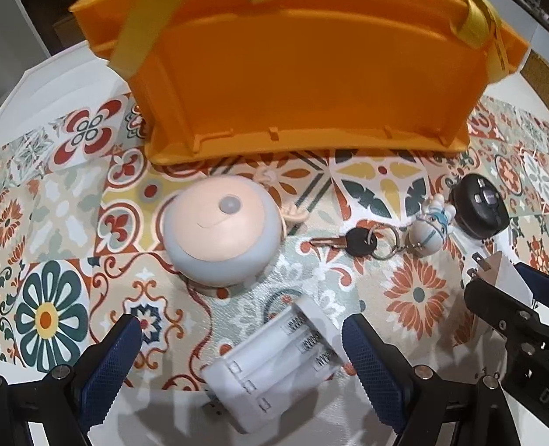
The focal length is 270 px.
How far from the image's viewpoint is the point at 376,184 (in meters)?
0.196

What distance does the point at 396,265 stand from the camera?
0.168m

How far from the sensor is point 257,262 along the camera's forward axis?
0.144m

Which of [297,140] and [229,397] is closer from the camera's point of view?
[229,397]

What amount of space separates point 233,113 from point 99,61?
0.329 m

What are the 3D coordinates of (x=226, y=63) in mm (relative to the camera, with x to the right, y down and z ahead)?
(-24, -89, 130)

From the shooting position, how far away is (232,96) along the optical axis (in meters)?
0.156

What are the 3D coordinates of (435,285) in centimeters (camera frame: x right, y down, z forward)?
(11.5, 4.1, 16.2)

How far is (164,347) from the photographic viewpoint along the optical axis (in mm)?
141

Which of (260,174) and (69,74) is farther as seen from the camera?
(69,74)

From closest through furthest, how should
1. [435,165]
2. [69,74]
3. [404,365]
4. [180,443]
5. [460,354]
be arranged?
[404,365] → [180,443] → [460,354] → [435,165] → [69,74]

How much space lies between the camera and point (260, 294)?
0.158 metres

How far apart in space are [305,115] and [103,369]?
187 mm

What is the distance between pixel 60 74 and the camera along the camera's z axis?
11.91 inches

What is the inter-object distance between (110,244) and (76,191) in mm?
75

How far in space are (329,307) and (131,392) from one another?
13.7cm

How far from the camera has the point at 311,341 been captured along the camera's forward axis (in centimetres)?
13.8

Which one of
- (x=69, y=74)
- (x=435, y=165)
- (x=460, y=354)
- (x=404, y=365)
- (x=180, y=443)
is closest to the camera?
(x=404, y=365)

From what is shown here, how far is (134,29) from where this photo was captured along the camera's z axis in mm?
86

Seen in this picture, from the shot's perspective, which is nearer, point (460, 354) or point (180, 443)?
point (180, 443)

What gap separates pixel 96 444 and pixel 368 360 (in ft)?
0.603

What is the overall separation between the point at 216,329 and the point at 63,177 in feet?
0.674

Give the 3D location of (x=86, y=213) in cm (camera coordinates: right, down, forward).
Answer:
(-15.2, -1.1, 18.0)
